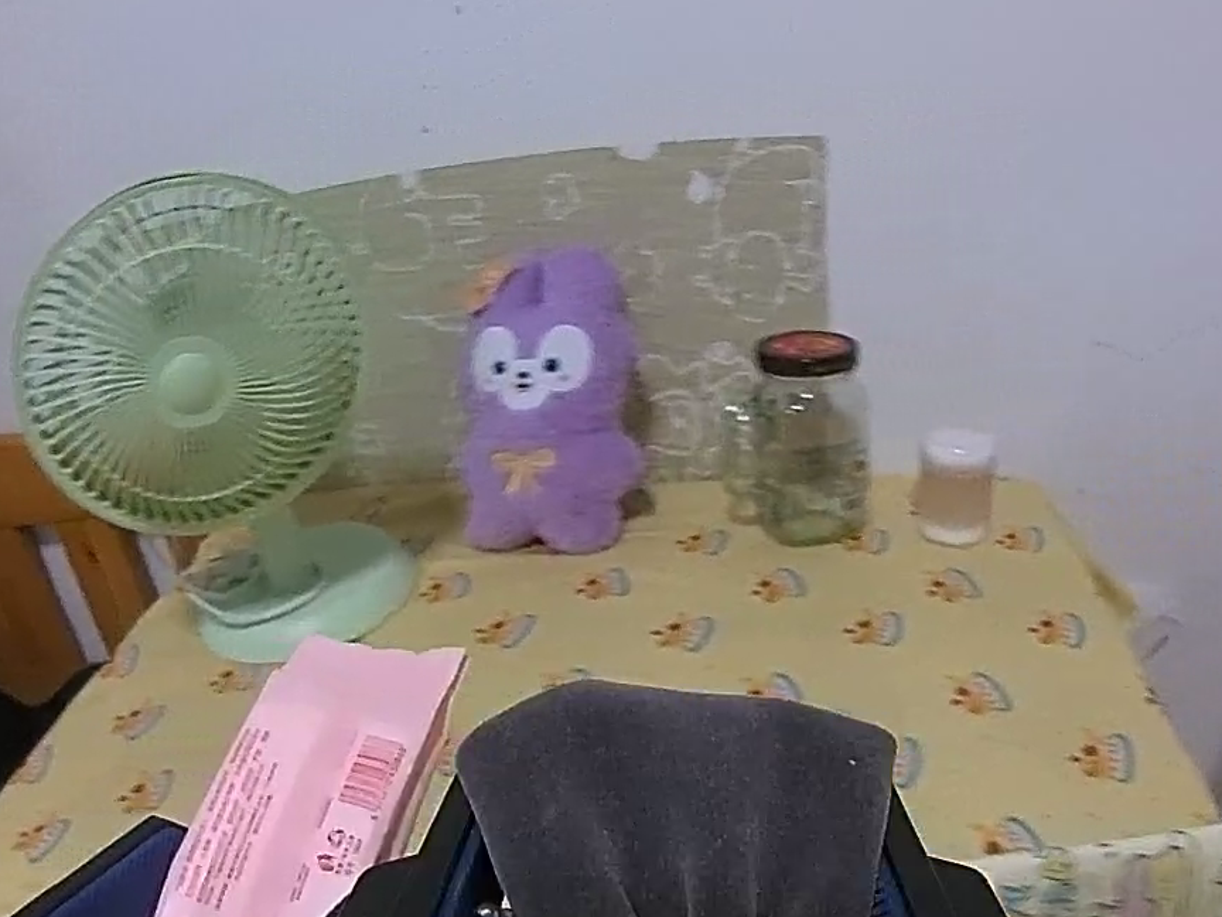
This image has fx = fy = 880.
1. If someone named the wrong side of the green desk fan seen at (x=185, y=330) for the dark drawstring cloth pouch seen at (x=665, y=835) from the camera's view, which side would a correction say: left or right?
Right.
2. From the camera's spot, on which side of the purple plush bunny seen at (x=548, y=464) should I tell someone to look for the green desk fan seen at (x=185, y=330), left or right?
Left.
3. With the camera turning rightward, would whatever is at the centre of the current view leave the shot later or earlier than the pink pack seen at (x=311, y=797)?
Later.
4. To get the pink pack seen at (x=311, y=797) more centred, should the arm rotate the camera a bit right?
No.
